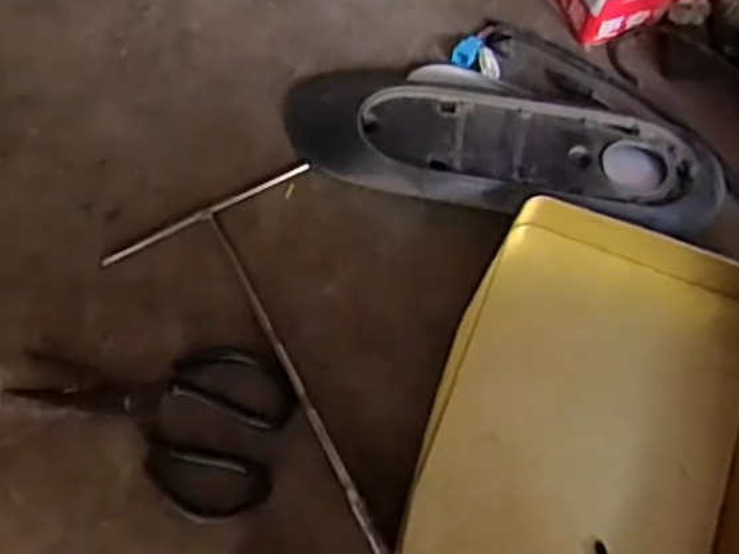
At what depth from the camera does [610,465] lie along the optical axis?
0.652 m

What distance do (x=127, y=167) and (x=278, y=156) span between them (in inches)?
5.40

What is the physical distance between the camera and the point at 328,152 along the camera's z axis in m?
0.706

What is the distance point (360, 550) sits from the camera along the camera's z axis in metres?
0.607

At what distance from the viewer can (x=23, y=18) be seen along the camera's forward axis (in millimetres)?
773

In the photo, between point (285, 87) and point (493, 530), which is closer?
point (493, 530)

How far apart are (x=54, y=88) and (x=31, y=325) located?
236 mm

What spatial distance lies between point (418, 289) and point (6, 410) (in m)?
0.346

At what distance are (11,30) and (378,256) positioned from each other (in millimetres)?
441

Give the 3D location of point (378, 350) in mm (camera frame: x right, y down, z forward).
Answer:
(6, 57, 665)

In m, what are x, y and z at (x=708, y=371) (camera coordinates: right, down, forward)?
(0.268, 0.072, 0.691)

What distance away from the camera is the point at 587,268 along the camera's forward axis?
2.260 feet

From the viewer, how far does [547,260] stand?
689 mm

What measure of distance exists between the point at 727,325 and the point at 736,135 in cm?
17.4

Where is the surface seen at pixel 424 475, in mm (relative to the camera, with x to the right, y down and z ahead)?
(38, 145, 633)

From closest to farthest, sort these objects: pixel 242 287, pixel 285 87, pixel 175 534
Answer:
pixel 175 534, pixel 242 287, pixel 285 87

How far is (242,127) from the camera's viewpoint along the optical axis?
2.399 ft

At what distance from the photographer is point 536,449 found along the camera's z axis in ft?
2.129

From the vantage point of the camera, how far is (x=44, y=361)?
0.650 metres

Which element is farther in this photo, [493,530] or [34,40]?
[34,40]

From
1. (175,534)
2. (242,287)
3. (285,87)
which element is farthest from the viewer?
(285,87)

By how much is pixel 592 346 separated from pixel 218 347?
29.9 cm
